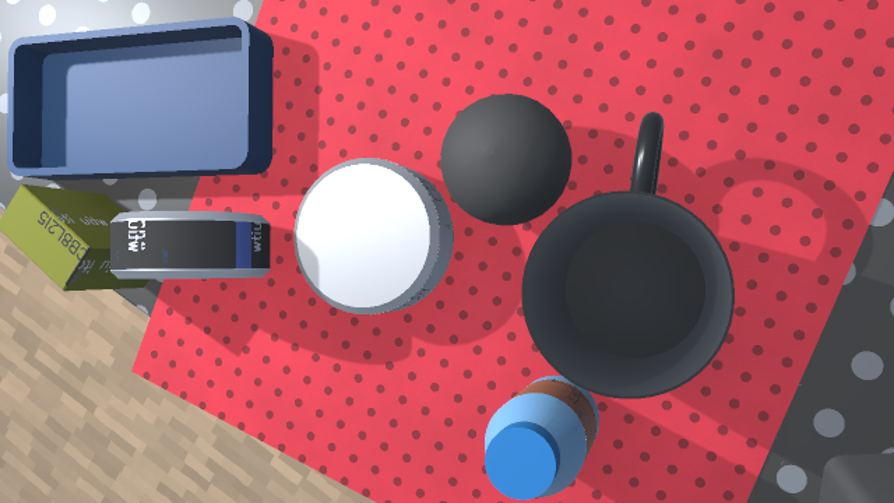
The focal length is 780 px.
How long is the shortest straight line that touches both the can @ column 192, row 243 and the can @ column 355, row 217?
~16 mm

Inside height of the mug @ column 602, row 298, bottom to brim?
~74 mm

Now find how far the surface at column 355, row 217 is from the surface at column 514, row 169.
~99 mm

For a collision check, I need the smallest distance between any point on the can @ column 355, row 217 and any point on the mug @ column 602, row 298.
~58 mm

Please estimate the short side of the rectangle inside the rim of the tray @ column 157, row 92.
~79 mm

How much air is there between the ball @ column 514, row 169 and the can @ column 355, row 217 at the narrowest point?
~11 mm

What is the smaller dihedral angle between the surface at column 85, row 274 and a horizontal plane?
~90 deg

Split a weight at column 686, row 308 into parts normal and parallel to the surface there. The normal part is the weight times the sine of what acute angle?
~90 deg

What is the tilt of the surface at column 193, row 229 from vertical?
~55 deg

